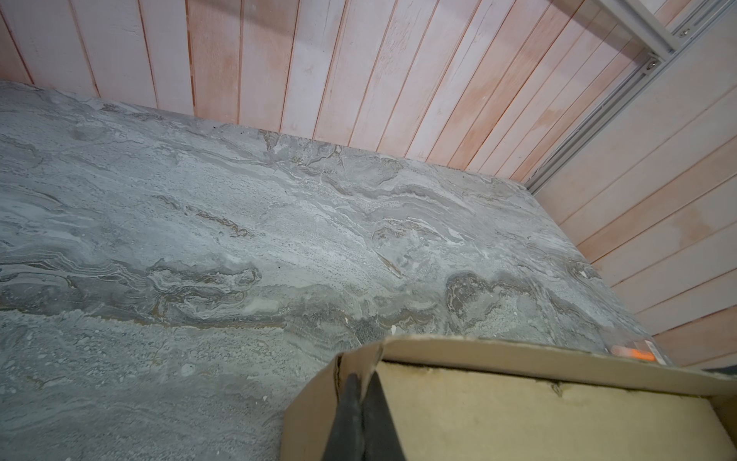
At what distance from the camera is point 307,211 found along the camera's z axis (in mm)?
391

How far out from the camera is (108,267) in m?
0.24

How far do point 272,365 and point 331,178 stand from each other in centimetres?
30.1

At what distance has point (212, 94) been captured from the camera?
0.42 meters

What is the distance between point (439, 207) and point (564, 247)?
0.37 m

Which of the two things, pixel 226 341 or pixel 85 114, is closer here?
pixel 226 341

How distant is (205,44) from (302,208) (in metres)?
0.26

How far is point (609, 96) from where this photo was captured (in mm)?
688

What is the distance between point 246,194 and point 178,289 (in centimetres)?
15.3

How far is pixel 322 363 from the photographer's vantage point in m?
0.27

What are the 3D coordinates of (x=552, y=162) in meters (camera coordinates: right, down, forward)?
(0.542, -0.186, 0.791)

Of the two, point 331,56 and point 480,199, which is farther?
point 480,199

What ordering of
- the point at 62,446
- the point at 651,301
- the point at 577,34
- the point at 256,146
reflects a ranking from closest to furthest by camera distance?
the point at 62,446, the point at 256,146, the point at 577,34, the point at 651,301

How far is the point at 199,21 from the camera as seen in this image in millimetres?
358

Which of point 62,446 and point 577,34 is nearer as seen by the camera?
point 62,446

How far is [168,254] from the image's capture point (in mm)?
273

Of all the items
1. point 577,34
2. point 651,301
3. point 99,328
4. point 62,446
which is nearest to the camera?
point 62,446

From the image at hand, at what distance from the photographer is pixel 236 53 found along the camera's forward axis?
0.39 meters

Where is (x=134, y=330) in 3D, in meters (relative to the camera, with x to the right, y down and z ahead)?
(-0.208, 0.082, 0.222)

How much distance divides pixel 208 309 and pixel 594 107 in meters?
0.95

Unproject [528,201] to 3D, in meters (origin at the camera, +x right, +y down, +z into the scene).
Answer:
(0.454, -0.077, 0.756)

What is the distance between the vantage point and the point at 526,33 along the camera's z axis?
0.52m

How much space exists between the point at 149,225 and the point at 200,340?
0.464 ft
